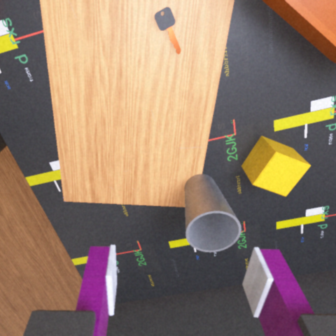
From the hand camera, give the key's vertical offset from the gripper centerline.
Answer:
Nudge it 2.7 in up.
Robot, how far forward along the gripper's pointing direction is the key from your fingertips?
Answer:
10.7 in along the approach axis.
What forward advance puts the fingertips level with the block near (274, 167)?
Answer:
Approximately 8.7 in.
If you want to line up with the block near (274, 167), is it a left or a right move?
Answer:
Should be right.
Relative to the gripper, how far over to the left or right is the cup?
Answer:
Estimate: 3.0 in to the right.
Determine if the end effector, advanced 3.9 in along its pointing direction, would still be short of the cup. (Y/N)
Answer:
Y.
